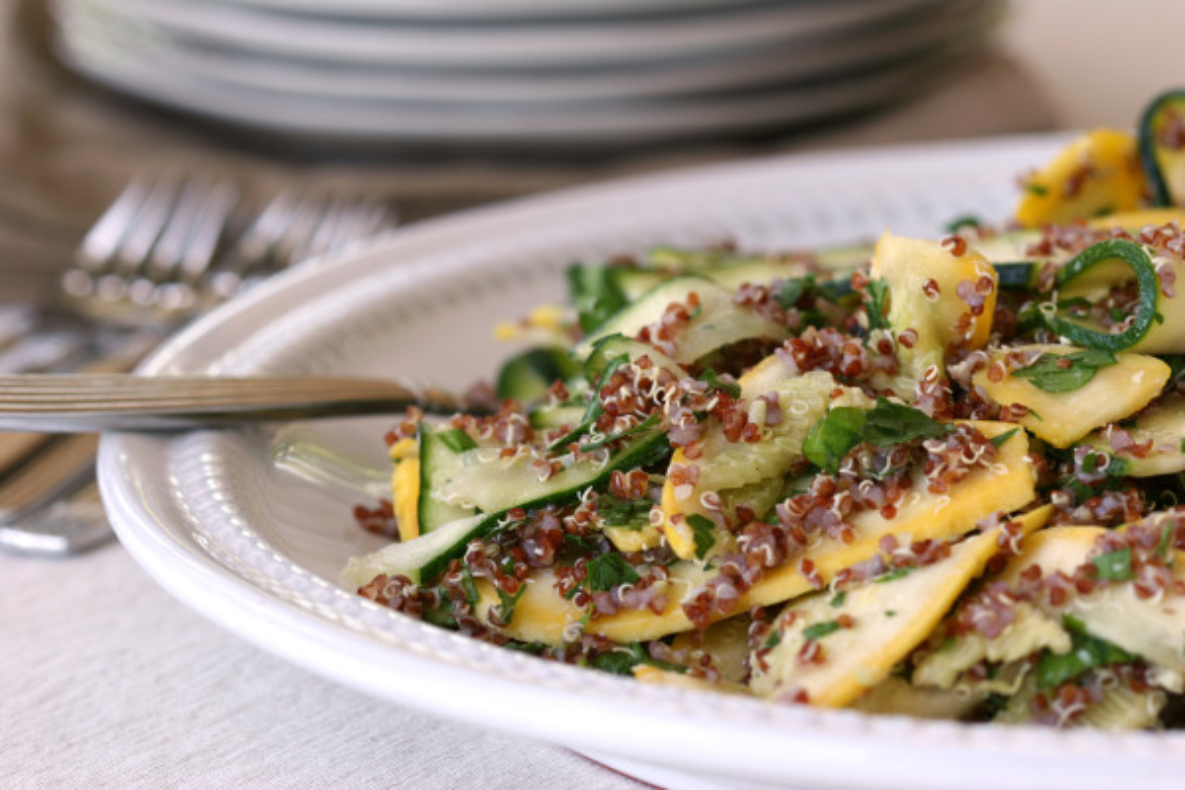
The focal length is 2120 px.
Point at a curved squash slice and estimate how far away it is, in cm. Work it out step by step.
Pixel: (789, 577)
Endpoints: (504, 632), (1029, 482)
Apparent span = sqrt((1029 - 504)**2 + (632 - 482)**2) = 546 px
Physical span ~ 8.1 cm
Depth = focal length * physical span / apparent span = 2120 * 8.1 / 546 = 31.5 cm
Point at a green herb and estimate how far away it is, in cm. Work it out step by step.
Pixel: (866, 429)
Endpoints: (802, 443), (950, 425)
Apparent span = sqrt((950 - 802)**2 + (443 - 425)**2) = 149 px
Physical span ~ 2.3 cm
Depth = focal length * physical span / apparent span = 2120 * 2.3 / 149 = 32.7 cm
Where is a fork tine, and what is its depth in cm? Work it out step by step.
Pixel: (176, 230)
Endpoints: (153, 281), (202, 180)
Apparent span = sqrt((202 - 153)**2 + (281 - 180)**2) = 112 px
Physical span ~ 2.9 cm
Depth = focal length * physical span / apparent span = 2120 * 2.9 / 112 = 54.9 cm
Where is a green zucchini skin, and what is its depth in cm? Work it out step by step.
Pixel: (595, 480)
Endpoints: (415, 571), (666, 439)
Apparent span = sqrt((666 - 415)**2 + (571 - 439)**2) = 284 px
Physical span ~ 4.5 cm
Depth = focal length * physical span / apparent span = 2120 * 4.5 / 284 = 33.6 cm
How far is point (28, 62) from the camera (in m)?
0.68
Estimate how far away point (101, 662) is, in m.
0.37
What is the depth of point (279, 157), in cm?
65.6
